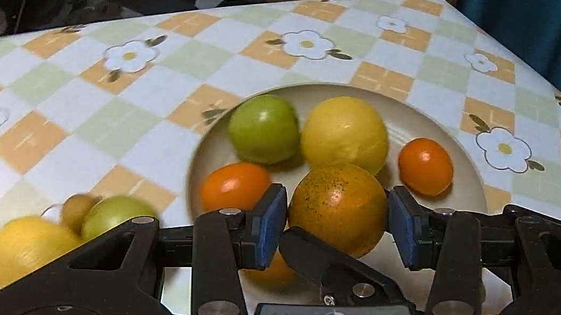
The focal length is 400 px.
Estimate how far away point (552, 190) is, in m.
0.302
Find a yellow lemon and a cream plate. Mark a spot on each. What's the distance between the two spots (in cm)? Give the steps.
Yellow lemon: pixel (345, 142), depth ~ 23.5 cm
Cream plate: pixel (468, 166), depth ~ 27.4 cm
Gap across the image ~ 9.2 cm
Depth gap = 27.4 - 23.5 = 3.9 cm
Total distance = sqrt(gap across the image**2 + depth gap**2) = sqrt(9.2**2 + 3.9**2) = 10.0 cm
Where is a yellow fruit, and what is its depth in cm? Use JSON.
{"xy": [26, 251], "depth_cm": 13.9}
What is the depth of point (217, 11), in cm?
43.9
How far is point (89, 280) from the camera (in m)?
0.061
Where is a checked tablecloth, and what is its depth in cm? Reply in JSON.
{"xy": [79, 113], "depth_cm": 27.9}
